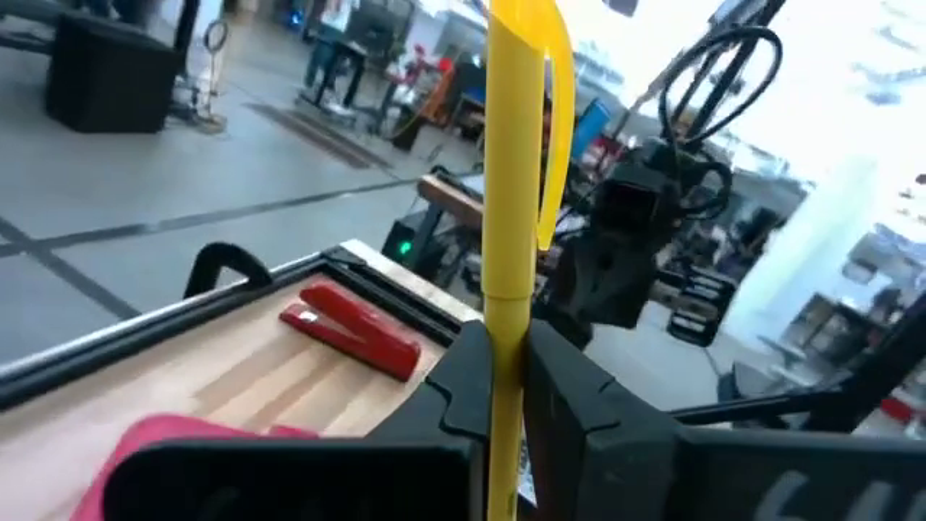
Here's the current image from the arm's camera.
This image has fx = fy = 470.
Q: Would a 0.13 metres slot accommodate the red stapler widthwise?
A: yep
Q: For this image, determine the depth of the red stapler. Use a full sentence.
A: The estimated depth of the red stapler from the camera is 0.585 metres.
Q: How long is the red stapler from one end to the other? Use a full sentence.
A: The longest side of the red stapler is approximately 0.165 metres.
